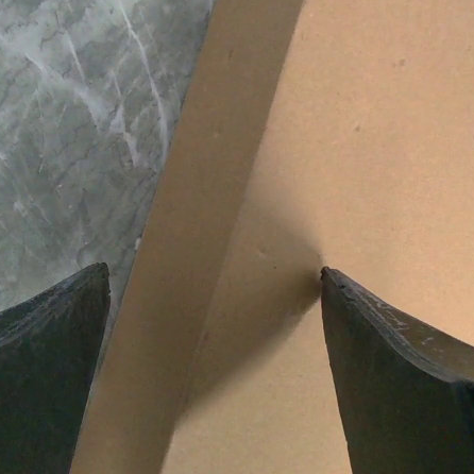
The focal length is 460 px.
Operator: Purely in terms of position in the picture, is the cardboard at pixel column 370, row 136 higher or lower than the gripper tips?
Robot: In the picture, the cardboard at pixel column 370, row 136 appears higher than the gripper tips.
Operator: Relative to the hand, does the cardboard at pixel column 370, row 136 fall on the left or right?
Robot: From what I can see, right.
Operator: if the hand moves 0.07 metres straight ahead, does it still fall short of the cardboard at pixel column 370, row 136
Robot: Nope.
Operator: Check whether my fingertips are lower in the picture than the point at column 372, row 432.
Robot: Nope.
